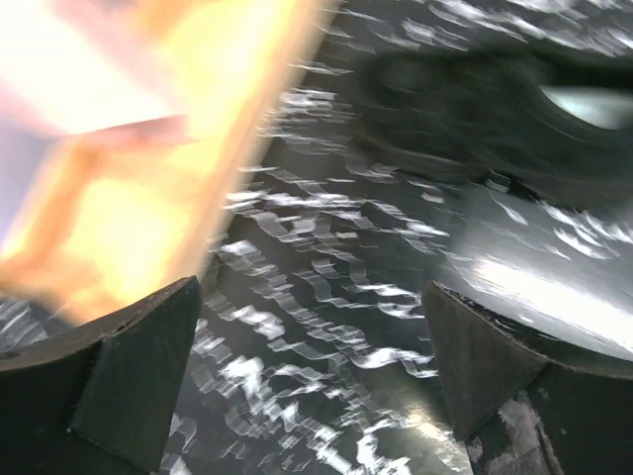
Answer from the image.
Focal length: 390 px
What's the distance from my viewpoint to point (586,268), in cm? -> 31.9
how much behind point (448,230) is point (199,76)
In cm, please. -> 13.0
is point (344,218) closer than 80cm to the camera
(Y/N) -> Y
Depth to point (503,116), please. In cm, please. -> 28.1
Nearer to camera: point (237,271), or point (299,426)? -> point (299,426)
